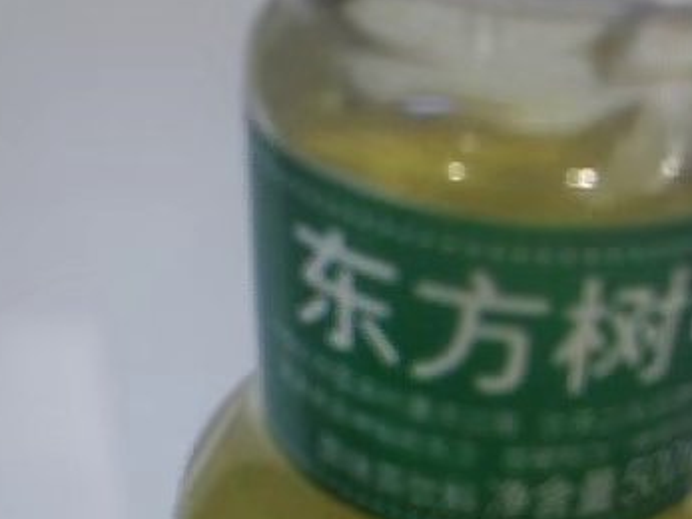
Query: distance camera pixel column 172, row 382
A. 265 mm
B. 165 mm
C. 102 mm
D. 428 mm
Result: A.
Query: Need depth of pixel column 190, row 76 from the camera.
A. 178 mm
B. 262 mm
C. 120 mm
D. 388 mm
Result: B.
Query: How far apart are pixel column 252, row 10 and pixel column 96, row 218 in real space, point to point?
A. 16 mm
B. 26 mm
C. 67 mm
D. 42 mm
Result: C.
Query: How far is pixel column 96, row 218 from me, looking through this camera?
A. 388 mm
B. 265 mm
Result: B.
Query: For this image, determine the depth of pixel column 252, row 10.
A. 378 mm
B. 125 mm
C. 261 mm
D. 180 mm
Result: C.
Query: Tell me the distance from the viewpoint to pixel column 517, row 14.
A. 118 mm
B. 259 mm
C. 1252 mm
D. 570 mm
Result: B.
